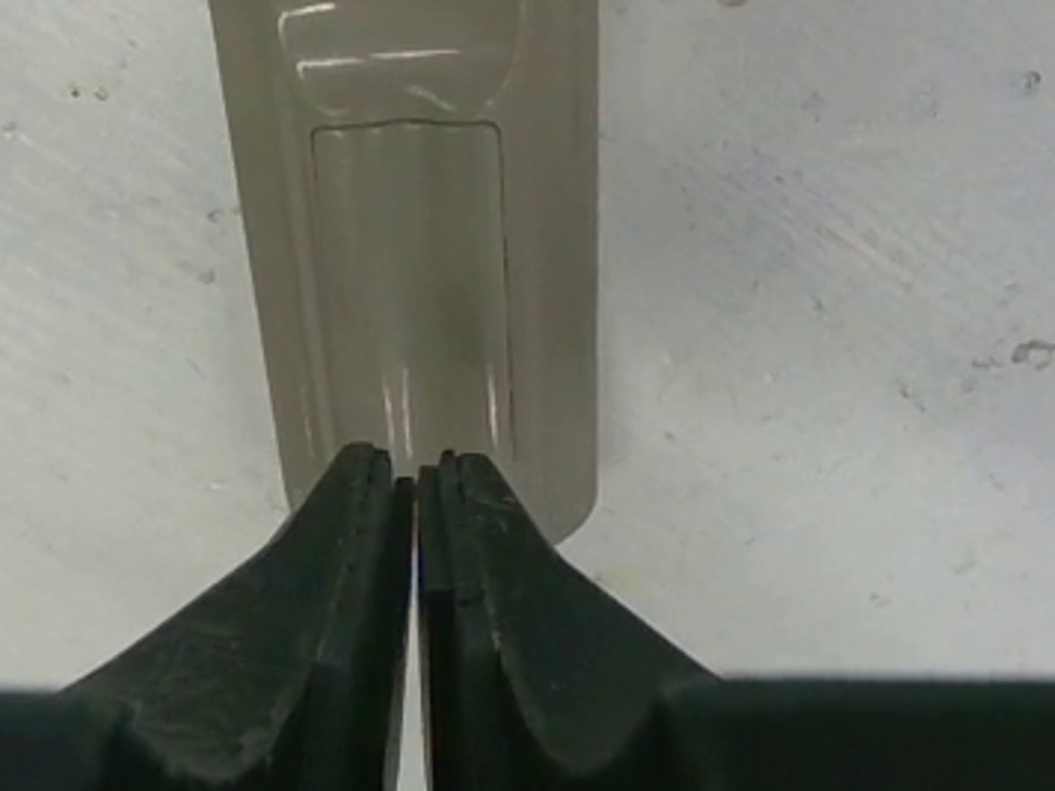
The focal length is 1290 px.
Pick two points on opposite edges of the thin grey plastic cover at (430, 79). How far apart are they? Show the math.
Physical size ≈ 4.8 cm
Edges: (223, 79), (597, 79)
Size in the image = 597 - 223 = 374 px
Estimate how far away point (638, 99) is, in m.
0.181
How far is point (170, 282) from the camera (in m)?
0.202
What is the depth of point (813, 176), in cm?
18.6
